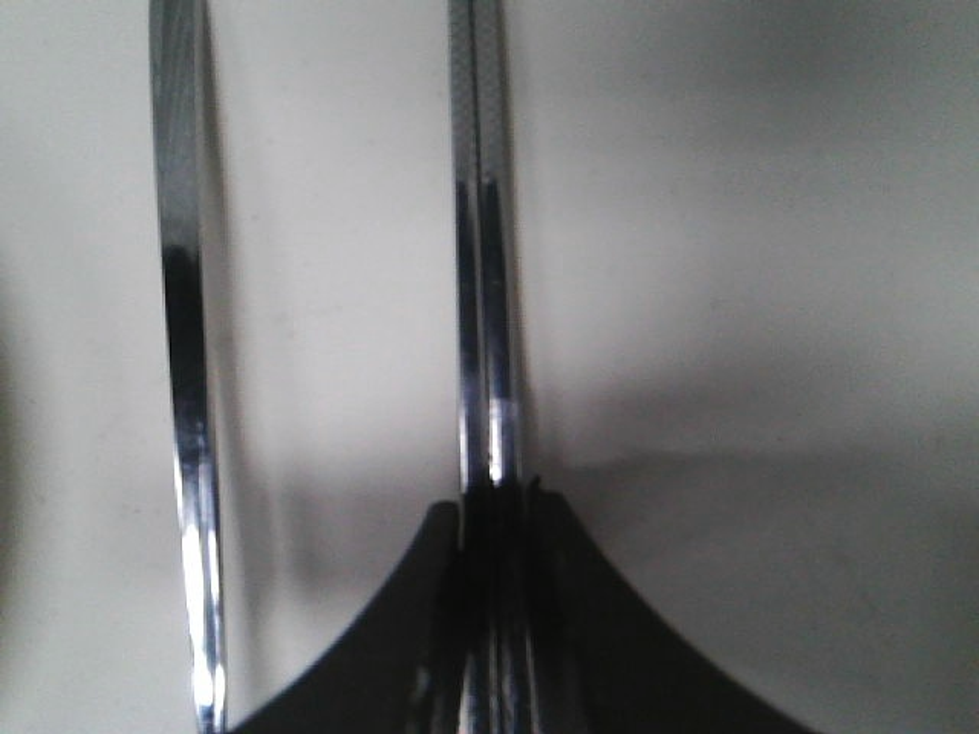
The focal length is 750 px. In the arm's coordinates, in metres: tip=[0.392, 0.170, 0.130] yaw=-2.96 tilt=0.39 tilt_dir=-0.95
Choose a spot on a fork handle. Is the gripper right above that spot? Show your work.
Fork handle: pixel (185, 383)
Where the gripper would land: (511, 542)
Gap right in the picture ≈ -0.058 m
Gap up in the picture ≈ 0.028 m
Picture right, in the arm's axes = (cos(yaw), sin(yaw)) = (cos(-2.96), sin(-2.96)) = (-0.984, -0.181)
Picture up, in the arm's axes = (-sin(yaw), cos(yaw)) = (0.181, -0.984)
Move = gap right × picture right + gap up × picture up = -0.058 × (-0.984, -0.181) + 0.028 × (0.181, -0.984) = (0.062, -0.017) m
Goal = tip + move = (0.392, 0.170) + (0.062, -0.017) = (0.454, 0.153) m
Length of the move = √(0.062² + (-0.017)²) = 0.064 m
Lined up (within 0.02 m)? 0.064 ≥ 0.02, so no
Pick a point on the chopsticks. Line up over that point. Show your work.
Chopsticks: pixel (482, 274)
Where the gripper would land: (511, 542)
Gap right in the picture ≈ -0.004 m
Gap up in the picture ≈ 0.044 m
Picture right, in the arm's axes = (cos(yaw), sin(yaw)) = (cos(-2.96), sin(-2.96)) = (-0.984, -0.181)
Picture up, in the arm's axes = (-sin(yaw), cos(yaw)) = (0.181, -0.984)
Move = gap right × picture right + gap up × picture up = -0.004 × (-0.984, -0.181) + 0.044 × (0.181, -0.984) = (0.012, -0.043) m
Goal = tip + move = (0.392, 0.170) + (0.012, -0.043) = (0.404, 0.127) m
Length of the move = √(0.012² + (-0.043)²) = 0.045 m
Lined up already (within 0.02 m)? 0.045 ≥ 0.02, so no
